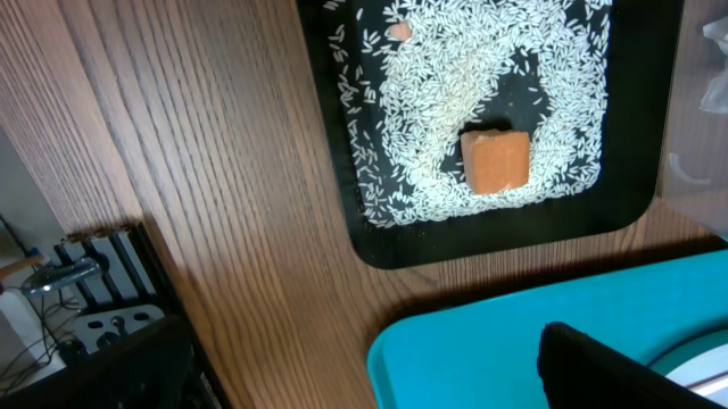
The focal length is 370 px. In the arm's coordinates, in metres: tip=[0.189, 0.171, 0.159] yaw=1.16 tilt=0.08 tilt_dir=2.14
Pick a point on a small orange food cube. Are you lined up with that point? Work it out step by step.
Small orange food cube: at (496, 151)
Where the gripper would land: (354, 162)
Gap right in the image ~ 0.086 m
Gap up in the image ~ 0.013 m
Image right, in the arm's axes = (cos(yaw), sin(yaw)) = (cos(1.16), sin(1.16)) = (0.399, 0.917)
Image up, in the arm's axes = (-sin(yaw), cos(yaw)) = (-0.917, 0.399)
Move = gap right * image right + gap up * image up = 0.086 * (0.399, 0.917) + 0.013 * (-0.917, 0.399) = (0.022, 0.084) m
Goal = tip + move = (0.189, 0.171) + (0.022, 0.084) = (0.211, 0.255) m
Length of the move = sqrt(0.022**2 + 0.084**2) = 0.087 m
Lined up (within 0.02 m)? 0.087 >= 0.02, so no
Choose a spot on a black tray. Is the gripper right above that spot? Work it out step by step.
Black tray: at (595, 211)
Where the gripper would land: (354, 162)
Gap right in the image ~ 0.173 m
Gap up in the image ~ -0.036 m
Image right, in the arm's axes = (cos(yaw), sin(yaw)) = (cos(1.16), sin(1.16)) = (0.399, 0.917)
Image up, in the arm's axes = (-sin(yaw), cos(yaw)) = (-0.917, 0.399)
Move = gap right * image right + gap up * image up = 0.173 * (0.399, 0.917) + (-0.036) * (-0.917, 0.399) = (0.102, 0.144) m
Goal = tip + move = (0.189, 0.171) + (0.102, 0.144) = (0.291, 0.315) m
Length of the move = sqrt(0.102**2 + 0.144**2) = 0.176 m
Lined up (within 0.02 m)? 0.176 >= 0.02, so no
